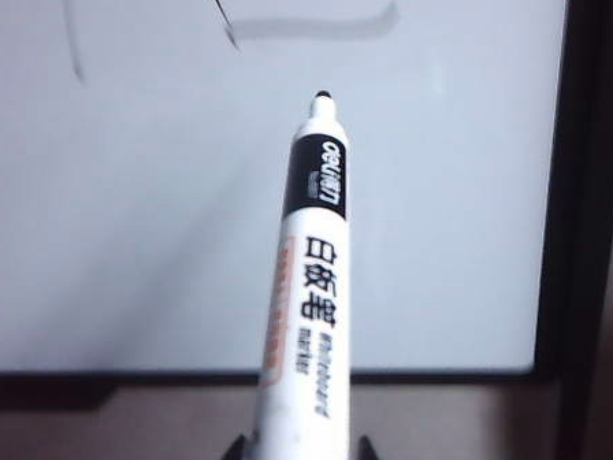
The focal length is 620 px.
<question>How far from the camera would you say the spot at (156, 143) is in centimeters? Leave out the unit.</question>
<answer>39.1</answer>
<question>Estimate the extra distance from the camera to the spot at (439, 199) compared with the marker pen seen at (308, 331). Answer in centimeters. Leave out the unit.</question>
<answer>28.0</answer>
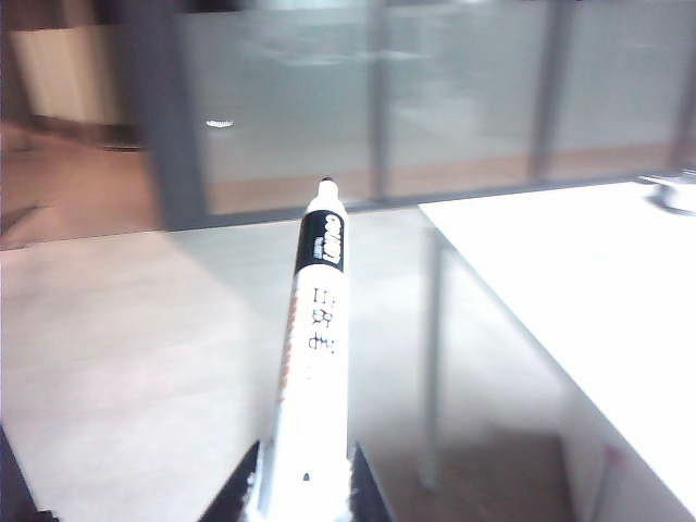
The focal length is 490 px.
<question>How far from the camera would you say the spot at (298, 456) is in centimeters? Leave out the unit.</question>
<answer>9.5</answer>
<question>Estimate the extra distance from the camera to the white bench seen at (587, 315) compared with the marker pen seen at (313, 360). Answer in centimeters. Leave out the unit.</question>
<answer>53.1</answer>
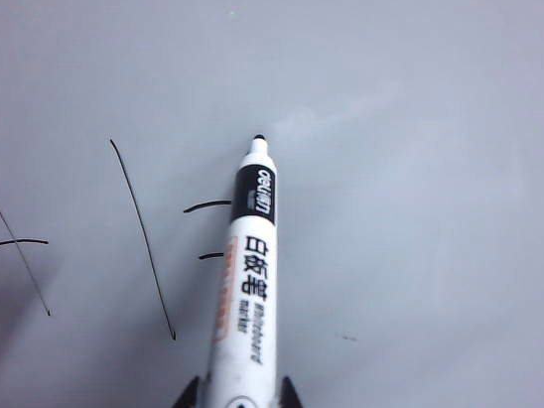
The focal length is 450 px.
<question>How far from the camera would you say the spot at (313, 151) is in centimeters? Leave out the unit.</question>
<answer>18.1</answer>
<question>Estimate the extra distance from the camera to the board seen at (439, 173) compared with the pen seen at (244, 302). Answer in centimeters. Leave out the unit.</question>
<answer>6.2</answer>
